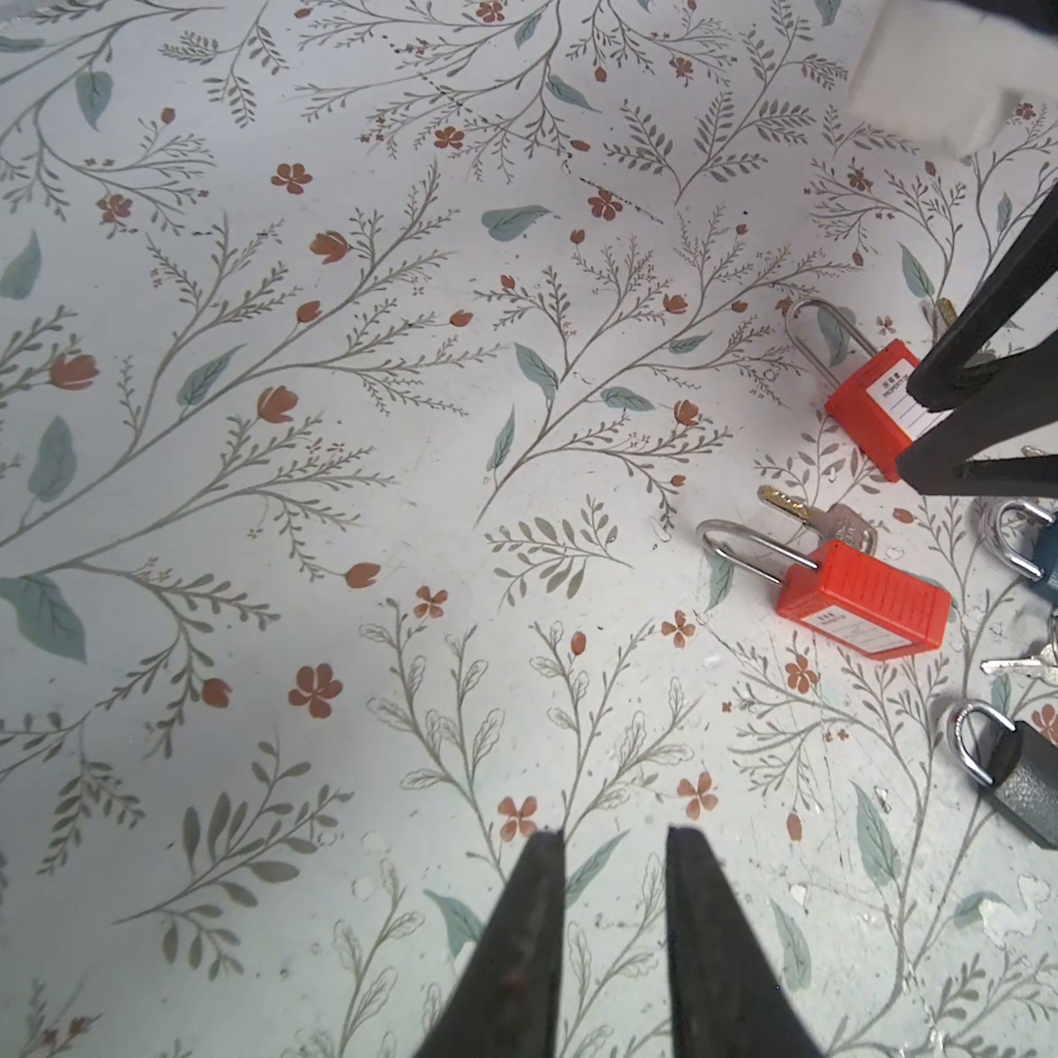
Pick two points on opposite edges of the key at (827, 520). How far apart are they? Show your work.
Physical span ~ 5.0 cm
Edges: (764, 501), (876, 536)
Span in the image = sqrt((876 - 764)**2 + (536 - 501)**2) = 117 px
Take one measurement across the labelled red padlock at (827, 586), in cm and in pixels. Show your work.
Physical span ~ 9.5 cm
Edges: (697, 527), (943, 640)
Span in the image = sqrt((943 - 697)**2 + (640 - 527)**2) = 271 px
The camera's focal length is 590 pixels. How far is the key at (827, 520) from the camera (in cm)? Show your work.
Depth = focal length * physical span / span in the image = 590 * 5.0 / 117 = 25.2 cm
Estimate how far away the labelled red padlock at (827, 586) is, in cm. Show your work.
Depth = focal length * physical span / span in the image = 590 * 9.5 / 271 = 20.7 cm
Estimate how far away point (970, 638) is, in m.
0.24
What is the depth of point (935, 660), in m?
0.24
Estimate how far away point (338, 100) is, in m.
0.29
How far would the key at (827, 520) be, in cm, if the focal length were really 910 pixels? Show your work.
Depth = focal length * physical span / span in the image = 910 * 5.0 / 117 = 38.9 cm
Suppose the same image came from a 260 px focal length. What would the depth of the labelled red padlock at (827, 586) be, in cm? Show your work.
Depth = focal length * physical span / span in the image = 260 * 9.5 / 271 = 9.1 cm
